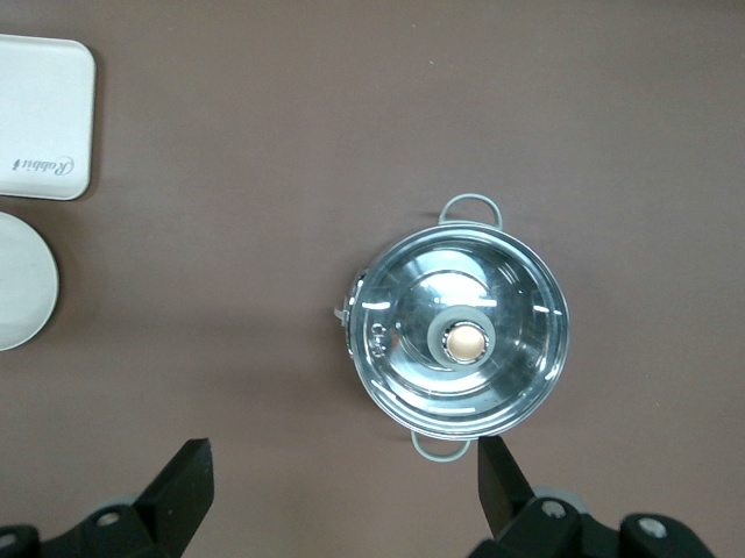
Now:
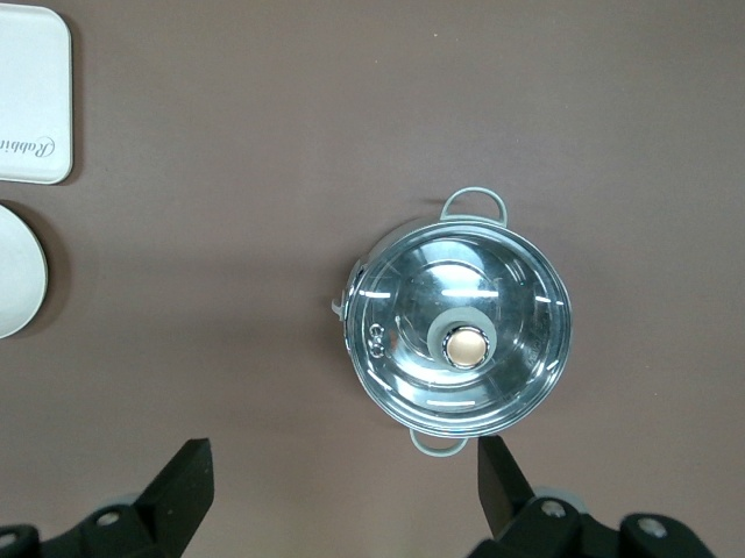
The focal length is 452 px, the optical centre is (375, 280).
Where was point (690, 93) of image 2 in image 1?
[670, 113]
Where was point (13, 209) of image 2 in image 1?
[30, 224]
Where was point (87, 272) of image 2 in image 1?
[97, 284]
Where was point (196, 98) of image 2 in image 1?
[208, 120]
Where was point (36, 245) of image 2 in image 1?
[50, 259]
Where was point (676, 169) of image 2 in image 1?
[662, 182]
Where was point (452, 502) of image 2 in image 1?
[455, 519]
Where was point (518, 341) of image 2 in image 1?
[517, 342]
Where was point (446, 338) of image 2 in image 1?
[445, 335]
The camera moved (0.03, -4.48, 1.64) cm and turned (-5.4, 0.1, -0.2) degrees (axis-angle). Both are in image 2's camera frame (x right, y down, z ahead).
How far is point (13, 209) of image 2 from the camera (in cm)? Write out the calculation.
Same point in image 1: (30, 224)
Lens distortion: small
With the camera's turn undone = (30, 224) rotated by (5.4, -0.1, 0.2) degrees = (23, 179)
Parallax in y = 179 − 209 = -30 px
Pixels from centre = 179 − 280 = -101 px
Depth = (focal length × move down − pixels from centre × move ahead) / parallax = (452 × (-4.48) − (-101) × 1.64) / (-30) = (-2024.96 − (-165.64)) / (-30) = -1859.32 / (-30) = 62.0 cm
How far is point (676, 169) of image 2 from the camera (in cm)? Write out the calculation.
Same point in image 1: (662, 182)
Lens distortion: small
With the camera's turn undone = (662, 182) rotated by (5.4, -0.1, 0.2) degrees = (669, 138)
Parallax in y = 138 − 169 = -31 px
Pixels from centre = 138 − 280 = -142 px
Depth = (focal length × move down − pixels from centre × move ahead) / parallax = (452 × (-4.48) − (-142) × 1.64) / (-31) = (-2024.96 − (-232.88)) / (-31) = -1792.08 / (-31) = 57.8 cm
